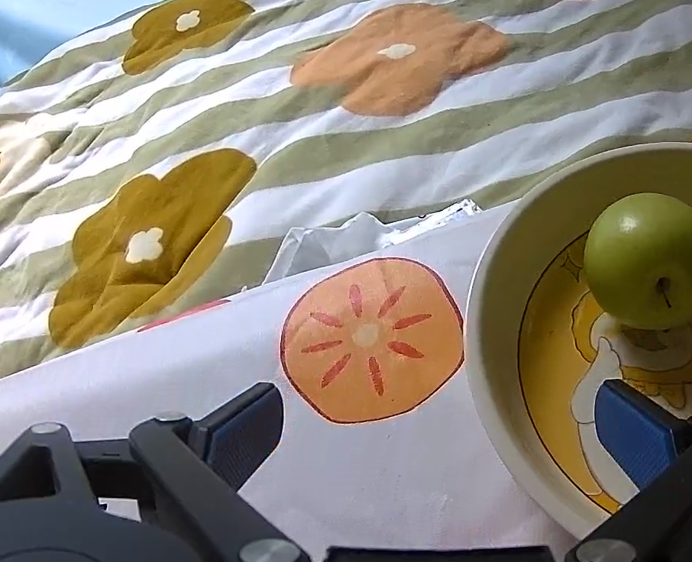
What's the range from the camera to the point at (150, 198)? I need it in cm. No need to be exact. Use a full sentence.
The camera depth at the point at (150, 198) is 67 centimetres.
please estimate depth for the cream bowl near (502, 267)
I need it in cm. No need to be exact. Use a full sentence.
The distance between the lens and the cream bowl near (502, 267) is 22 centimetres.
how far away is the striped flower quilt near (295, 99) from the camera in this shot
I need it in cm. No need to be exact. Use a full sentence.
From where the picture was taken, the striped flower quilt near (295, 99) is about 72 centimetres away.
